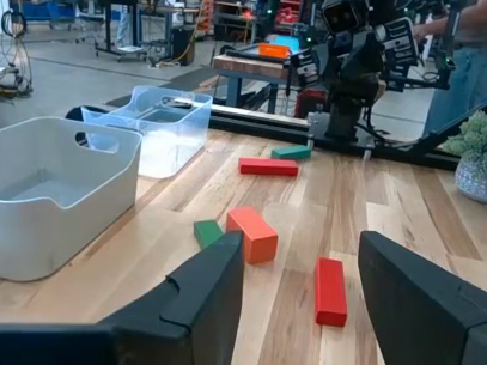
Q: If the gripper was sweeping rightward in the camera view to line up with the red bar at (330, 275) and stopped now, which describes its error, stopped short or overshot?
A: Stopped short.
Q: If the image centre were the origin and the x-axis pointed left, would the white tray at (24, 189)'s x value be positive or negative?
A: Positive.
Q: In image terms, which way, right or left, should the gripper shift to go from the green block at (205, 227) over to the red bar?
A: Right.
